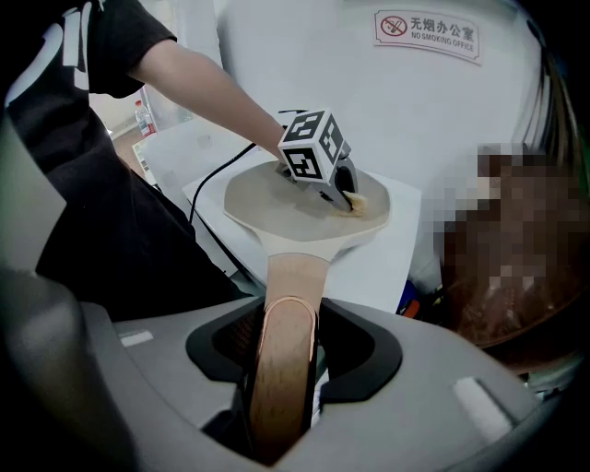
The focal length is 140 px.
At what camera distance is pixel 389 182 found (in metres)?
0.33

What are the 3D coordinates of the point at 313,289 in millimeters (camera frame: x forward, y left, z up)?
(98, -14, -42)

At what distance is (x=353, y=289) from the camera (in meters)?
0.17

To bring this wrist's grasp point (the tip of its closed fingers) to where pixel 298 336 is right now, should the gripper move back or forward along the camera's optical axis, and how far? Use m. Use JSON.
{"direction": "back", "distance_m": 0.025}

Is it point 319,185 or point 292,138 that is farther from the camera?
point 319,185

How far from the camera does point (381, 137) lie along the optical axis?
12.10 inches

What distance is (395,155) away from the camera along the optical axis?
0.31 metres

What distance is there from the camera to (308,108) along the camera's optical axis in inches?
15.17

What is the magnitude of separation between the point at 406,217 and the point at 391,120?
0.26 m

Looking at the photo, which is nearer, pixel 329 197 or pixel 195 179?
pixel 329 197

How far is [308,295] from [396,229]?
0.730 ft

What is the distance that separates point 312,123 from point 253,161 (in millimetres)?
479

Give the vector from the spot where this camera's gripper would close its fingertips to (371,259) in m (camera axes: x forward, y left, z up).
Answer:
(0.085, -0.120, 0.012)

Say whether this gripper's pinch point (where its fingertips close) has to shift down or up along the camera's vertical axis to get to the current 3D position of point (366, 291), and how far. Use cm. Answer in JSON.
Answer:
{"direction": "down", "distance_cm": 2.5}

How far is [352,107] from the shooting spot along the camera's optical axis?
0.993 feet

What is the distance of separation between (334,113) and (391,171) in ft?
0.82

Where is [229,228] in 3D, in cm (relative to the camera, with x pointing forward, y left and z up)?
(27.3, 13.7, 0.9)

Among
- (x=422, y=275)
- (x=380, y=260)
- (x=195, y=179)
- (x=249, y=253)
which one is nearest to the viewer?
(x=380, y=260)

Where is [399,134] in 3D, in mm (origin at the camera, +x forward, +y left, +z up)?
(268, -273, 257)

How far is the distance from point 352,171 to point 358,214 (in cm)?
9.2

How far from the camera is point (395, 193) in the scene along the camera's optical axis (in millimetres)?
293

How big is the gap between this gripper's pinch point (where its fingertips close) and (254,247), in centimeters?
14.2

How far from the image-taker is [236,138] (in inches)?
22.59

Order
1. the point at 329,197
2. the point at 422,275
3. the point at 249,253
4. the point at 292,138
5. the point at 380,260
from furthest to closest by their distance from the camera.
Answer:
the point at 422,275 → the point at 329,197 → the point at 249,253 → the point at 380,260 → the point at 292,138

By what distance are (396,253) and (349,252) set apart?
7.7cm

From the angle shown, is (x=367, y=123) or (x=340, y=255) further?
(x=367, y=123)

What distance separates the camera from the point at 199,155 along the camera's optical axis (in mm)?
501
